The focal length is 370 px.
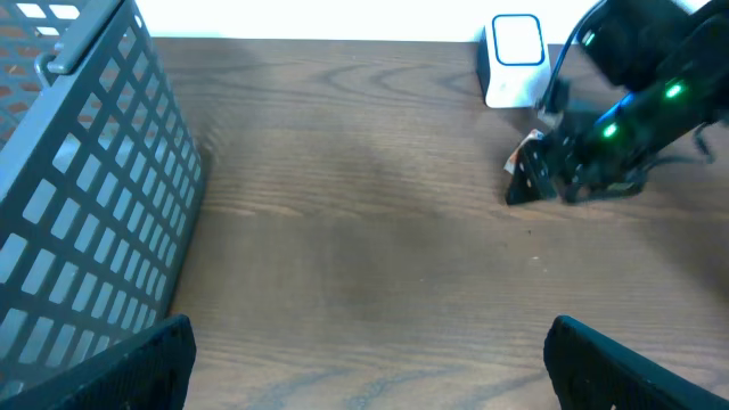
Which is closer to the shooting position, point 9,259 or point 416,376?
point 9,259

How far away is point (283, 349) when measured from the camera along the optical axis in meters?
0.401

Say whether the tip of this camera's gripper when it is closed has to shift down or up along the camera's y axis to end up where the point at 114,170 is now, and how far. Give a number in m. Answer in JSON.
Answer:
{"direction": "up", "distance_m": 0.061}

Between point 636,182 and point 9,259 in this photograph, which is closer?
point 9,259

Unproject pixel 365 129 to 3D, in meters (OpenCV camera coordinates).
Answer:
(-0.004, -0.113, 0.548)

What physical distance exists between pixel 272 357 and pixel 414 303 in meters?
0.166

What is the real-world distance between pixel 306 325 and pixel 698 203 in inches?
21.08

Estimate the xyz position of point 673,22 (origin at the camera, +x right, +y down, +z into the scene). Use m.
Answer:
(0.239, -0.143, 0.287)

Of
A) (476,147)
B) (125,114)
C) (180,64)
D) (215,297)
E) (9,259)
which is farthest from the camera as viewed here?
(180,64)

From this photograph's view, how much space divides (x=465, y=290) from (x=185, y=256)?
0.340 meters

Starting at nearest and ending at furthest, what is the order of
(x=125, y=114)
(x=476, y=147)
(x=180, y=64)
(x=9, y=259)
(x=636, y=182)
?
(x=9, y=259)
(x=125, y=114)
(x=636, y=182)
(x=476, y=147)
(x=180, y=64)

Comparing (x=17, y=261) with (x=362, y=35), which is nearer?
(x=17, y=261)

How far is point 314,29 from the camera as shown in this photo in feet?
2.078

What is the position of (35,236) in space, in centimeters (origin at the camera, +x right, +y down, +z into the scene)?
(-19.7, 1.8, 21.7)

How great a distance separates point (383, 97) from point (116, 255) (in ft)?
1.373

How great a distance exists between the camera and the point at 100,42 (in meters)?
0.240

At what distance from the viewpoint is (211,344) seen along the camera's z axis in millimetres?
403

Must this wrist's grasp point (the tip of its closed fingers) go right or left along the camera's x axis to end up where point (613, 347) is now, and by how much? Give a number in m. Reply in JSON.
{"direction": "right", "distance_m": 0.051}

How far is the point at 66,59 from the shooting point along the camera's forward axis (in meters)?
0.215

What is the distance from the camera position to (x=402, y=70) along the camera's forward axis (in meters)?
0.608

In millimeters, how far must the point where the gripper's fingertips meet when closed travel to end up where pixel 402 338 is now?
335

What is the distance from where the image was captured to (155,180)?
1.134 feet

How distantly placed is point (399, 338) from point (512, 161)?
0.886ft

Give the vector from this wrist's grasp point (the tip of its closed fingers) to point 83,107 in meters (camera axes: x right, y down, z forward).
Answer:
(-0.192, -0.100, 0.153)

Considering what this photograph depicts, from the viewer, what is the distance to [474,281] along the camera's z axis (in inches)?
17.29

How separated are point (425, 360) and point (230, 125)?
41.9 cm

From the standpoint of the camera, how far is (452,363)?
39.6 centimetres
